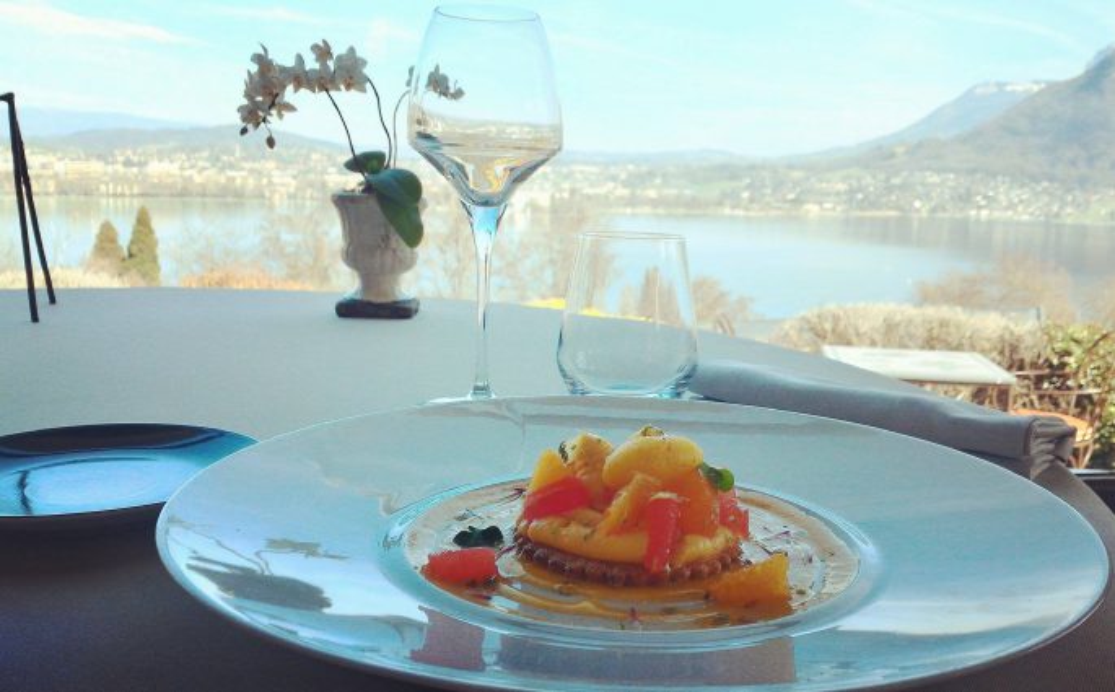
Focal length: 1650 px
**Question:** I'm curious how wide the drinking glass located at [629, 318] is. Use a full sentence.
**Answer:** The real width of the drinking glass located at [629, 318] is roughly 81 mm.

